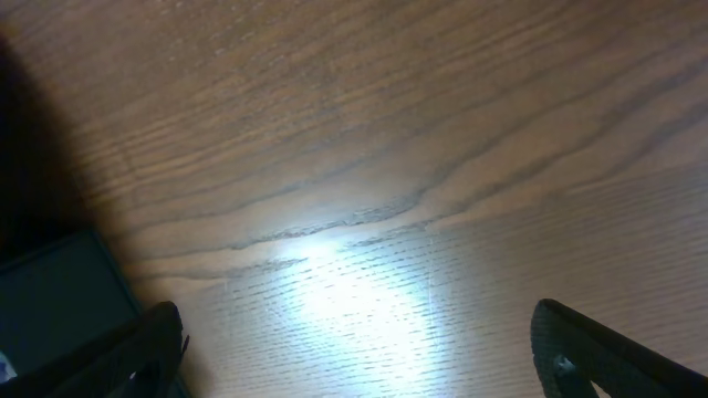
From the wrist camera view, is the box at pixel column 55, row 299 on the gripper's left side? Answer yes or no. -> Yes.
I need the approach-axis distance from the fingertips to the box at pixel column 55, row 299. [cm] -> 9.7
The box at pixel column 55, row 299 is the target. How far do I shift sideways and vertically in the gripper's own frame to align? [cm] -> 17.9 left and 7.4 down
